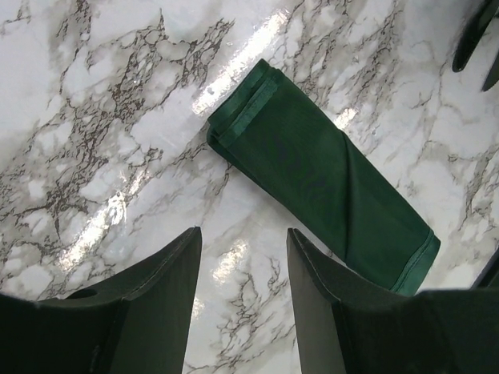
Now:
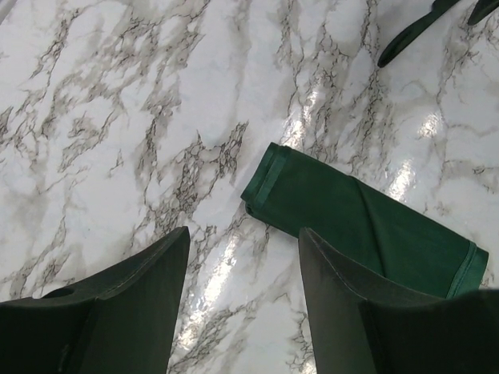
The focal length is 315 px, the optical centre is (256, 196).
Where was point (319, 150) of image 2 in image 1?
[310, 89]
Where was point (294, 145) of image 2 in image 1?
[284, 72]
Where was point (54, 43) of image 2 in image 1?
out of view
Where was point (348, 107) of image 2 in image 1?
[354, 47]
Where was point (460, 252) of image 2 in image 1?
[420, 237]
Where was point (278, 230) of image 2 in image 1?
[242, 173]
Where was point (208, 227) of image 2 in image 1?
[151, 150]
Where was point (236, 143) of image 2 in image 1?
[212, 47]
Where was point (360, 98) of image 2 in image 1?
[369, 41]
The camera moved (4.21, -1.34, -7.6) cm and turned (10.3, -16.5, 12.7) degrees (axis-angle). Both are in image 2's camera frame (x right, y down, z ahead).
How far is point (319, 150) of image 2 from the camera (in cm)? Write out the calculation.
Match in image 1: (310, 89)
Lens distortion: small
Corrected for the turn = (310, 89) rotated by (-10.3, 16.5, -12.7) degrees = (385, 123)
Parallax in x = 385 - 319 = 66 px
Pixels from centre = 385 - 256 = 129 px
Depth = (focal length * move right - pixels from centre * move ahead) / parallax = (315 * 4.21 - 129 * (-7.6)) / 66 = (1326.15 - (-980.4)) / 66 = 2306.55 / 66 = 34.9 cm
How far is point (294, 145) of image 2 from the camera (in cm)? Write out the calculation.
Match in image 1: (284, 72)
Lens distortion: small
Corrected for the turn = (284, 72) rotated by (-10.3, 16.5, -12.7) degrees = (353, 116)
Parallax in x = 353 - 294 = 59 px
Pixels from centre = 353 - 256 = 97 px
Depth = (focal length * move right - pixels from centre * move ahead) / parallax = (315 * 4.21 - 97 * (-7.6)) / 59 = (1326.15 - (-737.2)) / 59 = 2063.35 / 59 = 35.0 cm
